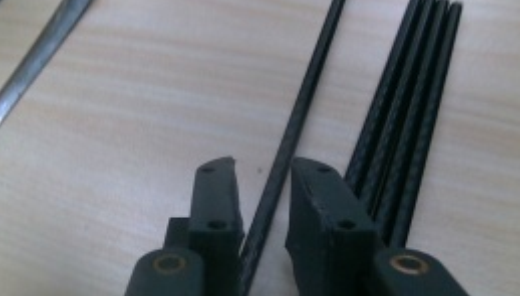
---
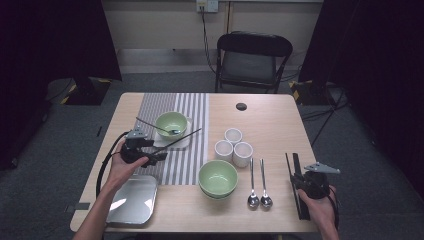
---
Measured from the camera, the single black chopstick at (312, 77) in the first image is 0.15 meters away.
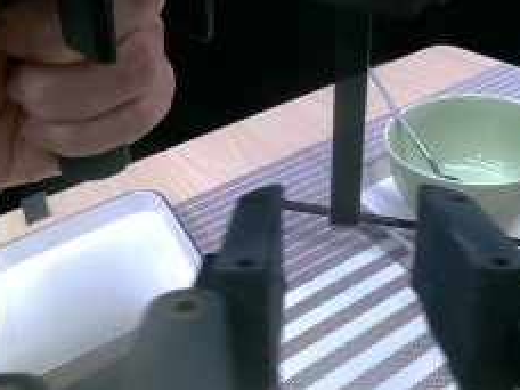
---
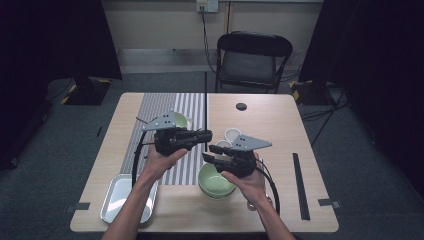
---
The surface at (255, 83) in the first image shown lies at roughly 0.15 meters from the camera.
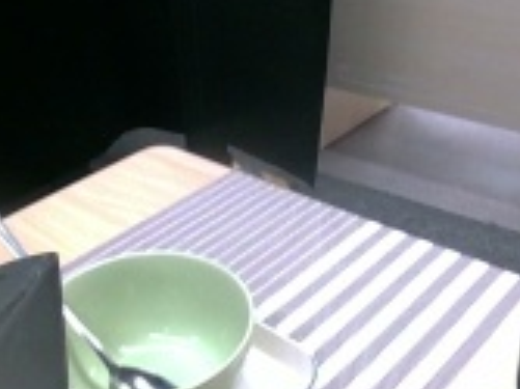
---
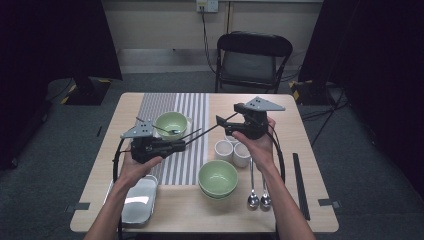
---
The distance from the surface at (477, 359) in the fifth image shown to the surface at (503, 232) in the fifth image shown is 1.30 meters.
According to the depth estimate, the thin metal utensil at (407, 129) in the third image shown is 0.37 meters from the camera.
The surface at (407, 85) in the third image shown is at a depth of 0.56 meters.
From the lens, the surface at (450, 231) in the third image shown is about 0.09 meters away.
